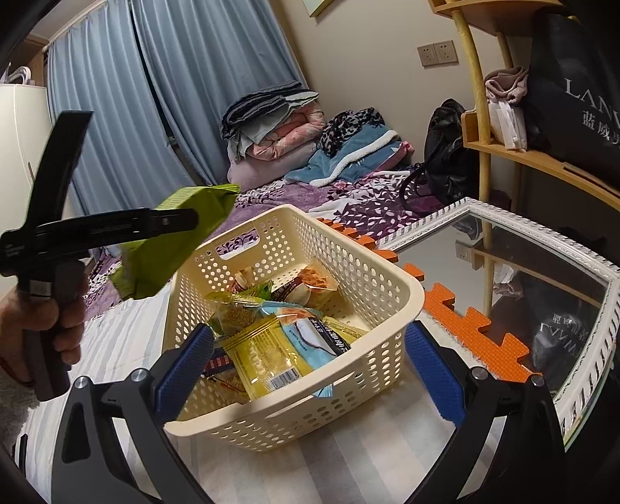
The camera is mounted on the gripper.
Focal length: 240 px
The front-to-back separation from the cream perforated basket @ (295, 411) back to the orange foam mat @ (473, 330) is 2.4 inches.
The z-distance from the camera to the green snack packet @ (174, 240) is 6.7 inches.
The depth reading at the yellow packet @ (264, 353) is 6.4 inches.
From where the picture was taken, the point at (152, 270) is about 6.2 inches away.
